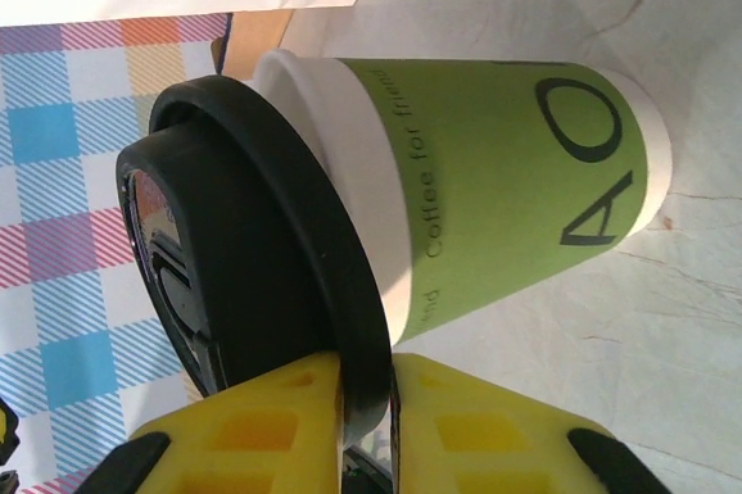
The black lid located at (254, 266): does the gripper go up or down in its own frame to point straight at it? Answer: up
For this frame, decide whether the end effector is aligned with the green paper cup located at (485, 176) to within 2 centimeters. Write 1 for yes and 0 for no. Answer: 0
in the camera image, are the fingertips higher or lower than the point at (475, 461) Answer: higher
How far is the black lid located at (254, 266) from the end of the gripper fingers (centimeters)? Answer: roughly 2.9 centimeters
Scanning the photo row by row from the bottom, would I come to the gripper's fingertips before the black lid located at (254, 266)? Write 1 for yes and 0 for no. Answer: 1
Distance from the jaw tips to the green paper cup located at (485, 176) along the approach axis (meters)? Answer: roughly 0.036 meters
